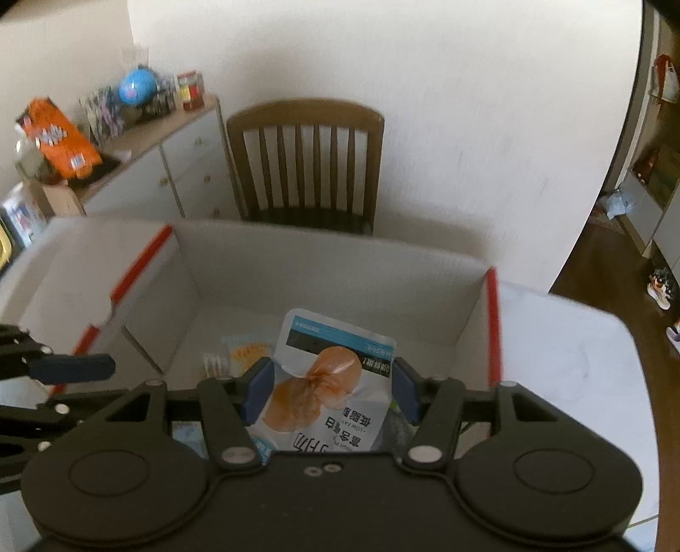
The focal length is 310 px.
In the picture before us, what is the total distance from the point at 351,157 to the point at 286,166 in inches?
8.31

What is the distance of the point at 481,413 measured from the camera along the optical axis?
0.273 feet

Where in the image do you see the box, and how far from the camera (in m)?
[340, 272], 0.258 m

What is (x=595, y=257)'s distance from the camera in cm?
150.7

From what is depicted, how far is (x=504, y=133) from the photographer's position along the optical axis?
2.403 ft

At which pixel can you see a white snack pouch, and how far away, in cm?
(327, 381), 14.3 cm

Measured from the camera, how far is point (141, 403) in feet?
0.246

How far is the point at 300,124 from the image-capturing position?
833 millimetres

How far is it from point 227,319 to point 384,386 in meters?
0.225

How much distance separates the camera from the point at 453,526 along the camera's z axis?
0.036 metres

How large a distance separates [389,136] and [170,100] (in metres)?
0.765

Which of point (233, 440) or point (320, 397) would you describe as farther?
point (320, 397)

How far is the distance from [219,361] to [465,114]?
871 mm

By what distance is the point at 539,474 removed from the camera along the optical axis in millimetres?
42

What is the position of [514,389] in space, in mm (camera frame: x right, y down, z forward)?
(55, 30, 82)

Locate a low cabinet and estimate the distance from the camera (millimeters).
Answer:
[170,144], 737 millimeters

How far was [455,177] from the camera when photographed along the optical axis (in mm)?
897

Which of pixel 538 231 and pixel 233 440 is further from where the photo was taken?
pixel 538 231

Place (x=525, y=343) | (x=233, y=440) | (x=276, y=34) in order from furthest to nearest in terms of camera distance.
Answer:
(x=276, y=34) → (x=525, y=343) → (x=233, y=440)

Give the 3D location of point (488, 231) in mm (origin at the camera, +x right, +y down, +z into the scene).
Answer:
(546, -205, 1001)
